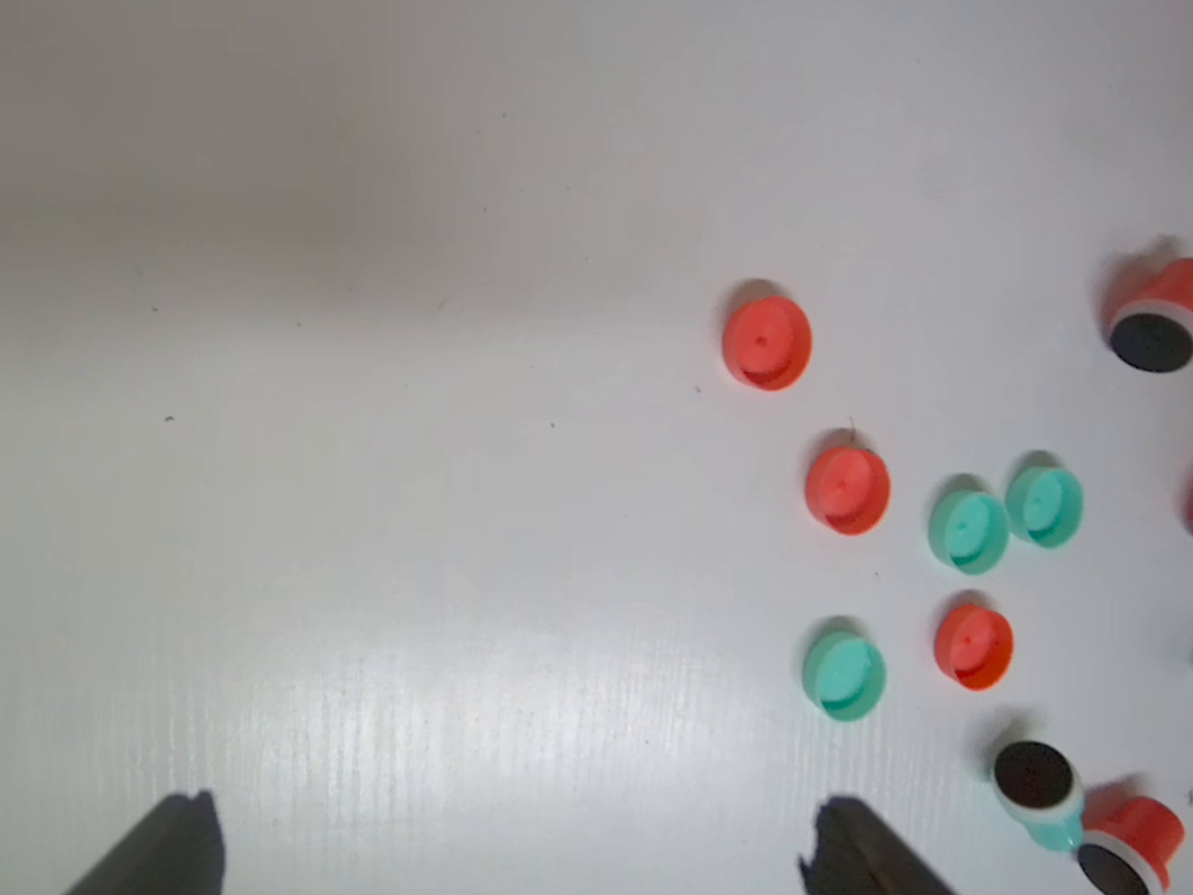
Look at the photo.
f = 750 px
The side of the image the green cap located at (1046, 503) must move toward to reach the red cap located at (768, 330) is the left.
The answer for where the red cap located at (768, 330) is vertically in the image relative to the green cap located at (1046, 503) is up.
